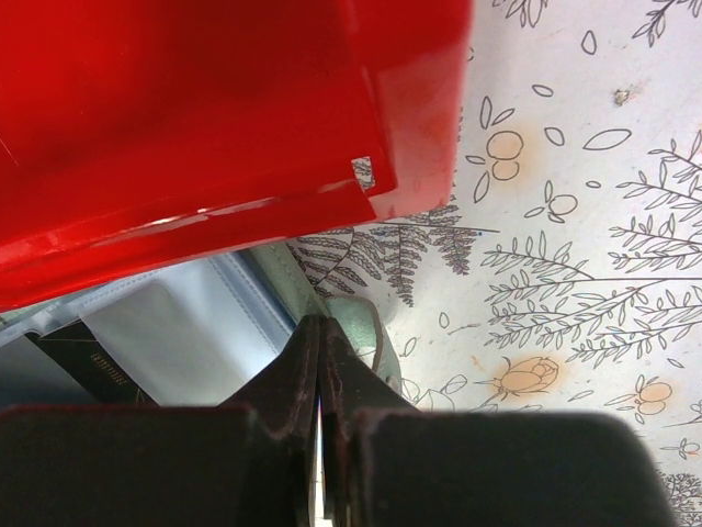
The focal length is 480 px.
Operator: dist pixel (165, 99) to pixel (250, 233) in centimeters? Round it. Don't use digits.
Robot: Five centimetres.
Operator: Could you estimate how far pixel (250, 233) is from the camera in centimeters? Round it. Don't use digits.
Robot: Ten centimetres.
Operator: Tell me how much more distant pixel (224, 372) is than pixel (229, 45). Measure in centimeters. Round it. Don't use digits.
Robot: Four centimetres.
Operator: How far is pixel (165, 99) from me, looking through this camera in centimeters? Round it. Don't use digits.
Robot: Twelve centimetres.
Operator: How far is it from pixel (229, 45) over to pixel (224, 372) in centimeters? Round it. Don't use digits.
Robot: Ten centimetres.
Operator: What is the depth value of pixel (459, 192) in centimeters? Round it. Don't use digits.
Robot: Thirteen centimetres.
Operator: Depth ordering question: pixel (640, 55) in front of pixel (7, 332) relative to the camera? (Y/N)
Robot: Y.
